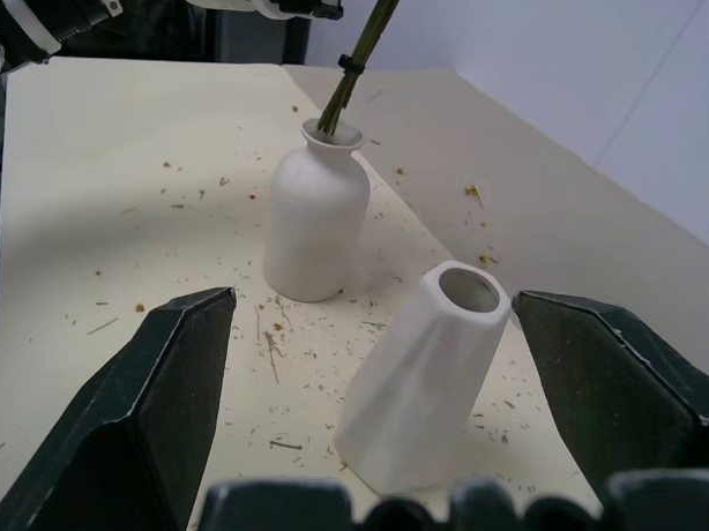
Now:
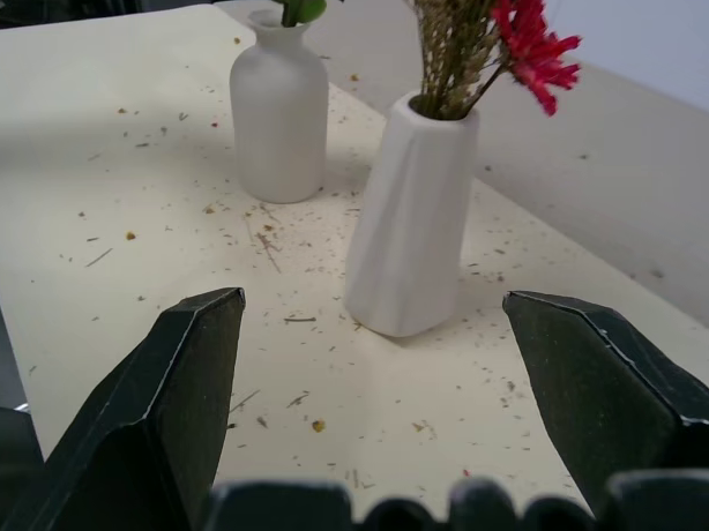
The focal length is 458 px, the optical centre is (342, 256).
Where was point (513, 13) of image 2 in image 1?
moved
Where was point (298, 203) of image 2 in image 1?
[314, 304]
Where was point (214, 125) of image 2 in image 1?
[252, 197]
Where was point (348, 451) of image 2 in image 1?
out of view
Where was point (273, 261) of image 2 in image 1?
[273, 367]
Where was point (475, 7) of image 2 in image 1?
moved
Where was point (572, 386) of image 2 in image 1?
on the gripper
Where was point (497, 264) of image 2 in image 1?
[503, 419]
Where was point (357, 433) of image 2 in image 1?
out of view
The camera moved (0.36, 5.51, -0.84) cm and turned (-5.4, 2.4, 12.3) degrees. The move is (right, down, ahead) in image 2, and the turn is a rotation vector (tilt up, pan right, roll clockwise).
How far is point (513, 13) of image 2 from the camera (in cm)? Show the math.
In image 1: it moved, so can't triangulate
Depth: about 17.6 cm
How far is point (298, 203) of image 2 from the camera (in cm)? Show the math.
In image 1: (314, 304)
Lens distortion: small
Without the rotation = (314, 304) rotated by (5.4, -2.4, -12.3) degrees = (301, 268)
Shift in y = 268 - 203 = 65 px
Pixels from centre = 268 - 256 = 12 px
Depth = (focal length * move down - pixels from centre * move ahead) / shift = (458 * 5.51 - 12 * (-0.84)) / 65 = (2523.58 - (-10.08)) / 65 = 2533.66 / 65 = 39.0 cm
